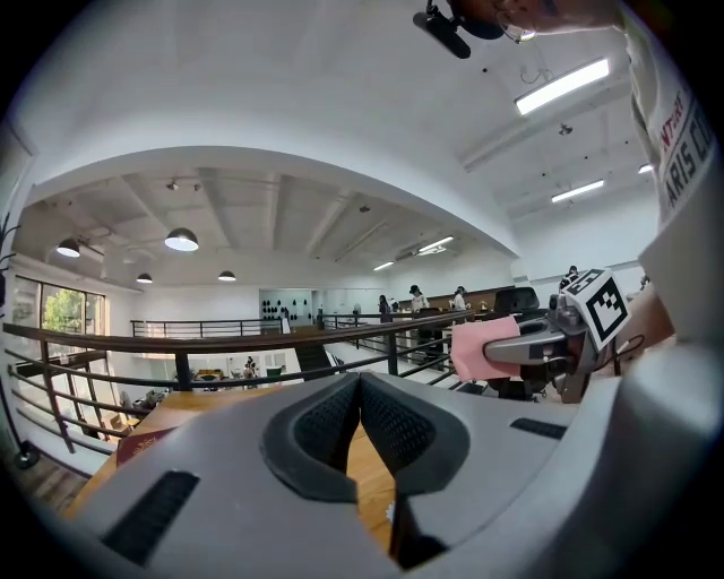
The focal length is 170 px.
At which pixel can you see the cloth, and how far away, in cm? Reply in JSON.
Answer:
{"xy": [477, 346], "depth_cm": 20.1}

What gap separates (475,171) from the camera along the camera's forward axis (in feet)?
8.01

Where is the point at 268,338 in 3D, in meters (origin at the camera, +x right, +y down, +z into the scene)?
(-0.462, 0.251, 0.805)

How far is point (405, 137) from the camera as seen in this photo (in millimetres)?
1693

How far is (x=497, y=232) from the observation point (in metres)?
2.66

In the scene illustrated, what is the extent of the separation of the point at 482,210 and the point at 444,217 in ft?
4.45

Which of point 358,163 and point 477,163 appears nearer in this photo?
point 358,163

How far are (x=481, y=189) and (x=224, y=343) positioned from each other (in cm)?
432.6

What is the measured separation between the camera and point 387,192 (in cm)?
143.2

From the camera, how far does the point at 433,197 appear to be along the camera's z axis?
165.8 centimetres

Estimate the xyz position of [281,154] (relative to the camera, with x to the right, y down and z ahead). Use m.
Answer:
(-0.516, -0.910, 0.907)

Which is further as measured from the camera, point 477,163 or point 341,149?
point 477,163

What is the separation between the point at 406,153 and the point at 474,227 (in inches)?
55.06

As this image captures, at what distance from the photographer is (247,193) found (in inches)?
116.13

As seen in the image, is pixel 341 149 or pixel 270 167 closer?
pixel 270 167

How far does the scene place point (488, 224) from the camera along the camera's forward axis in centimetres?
245.7

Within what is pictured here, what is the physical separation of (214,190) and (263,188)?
1.05 m

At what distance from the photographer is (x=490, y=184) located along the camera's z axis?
8.895 ft
